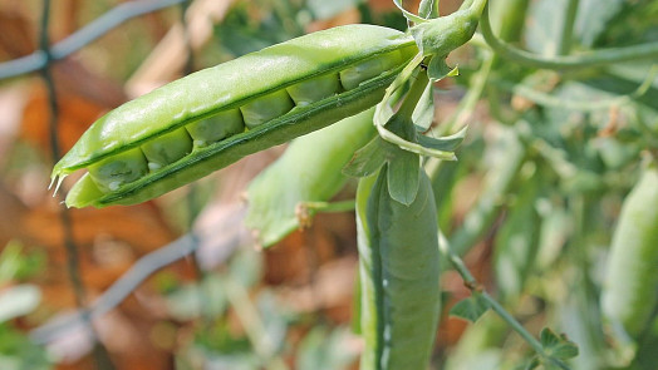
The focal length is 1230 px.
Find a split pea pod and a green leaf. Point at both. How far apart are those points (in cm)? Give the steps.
Split pea pod: at (239, 111), depth: about 22.9 cm
Green leaf: at (403, 176), depth: about 22.9 cm
Offset across the image: about 3.3 cm
Depth offset = 22.9 - 22.9 = 0.0 cm
Straight-line distance = sqrt(offset across the image^2 + depth offset^2) = sqrt(3.3^2 + 0.0^2) = 3.3 cm
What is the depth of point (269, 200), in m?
0.305
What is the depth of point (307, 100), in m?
0.227
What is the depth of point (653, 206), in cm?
32.0
